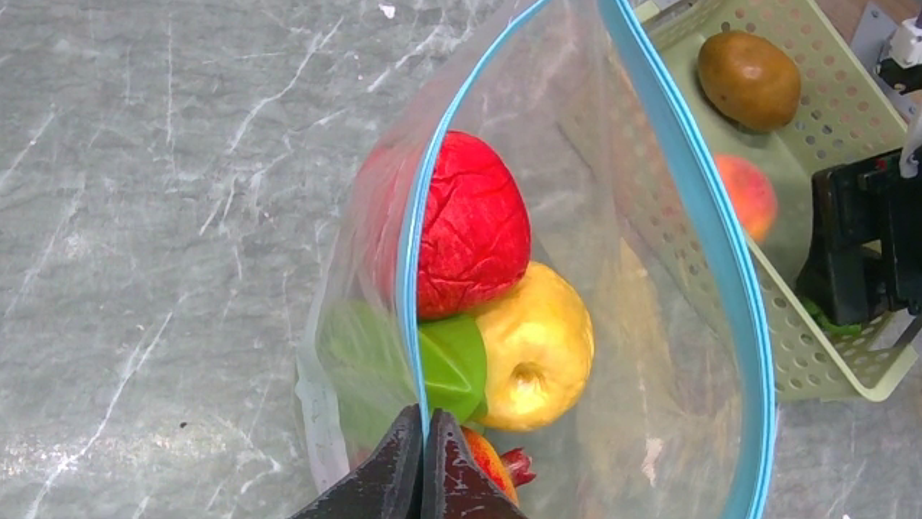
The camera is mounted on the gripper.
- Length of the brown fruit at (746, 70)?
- End to end, the brown fruit at (746, 70) spans about 8.7cm.
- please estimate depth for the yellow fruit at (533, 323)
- The camera is separated from the yellow fruit at (533, 323) by 24.2cm.
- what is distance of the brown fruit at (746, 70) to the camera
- The brown fruit at (746, 70) is at a depth of 47.0cm.
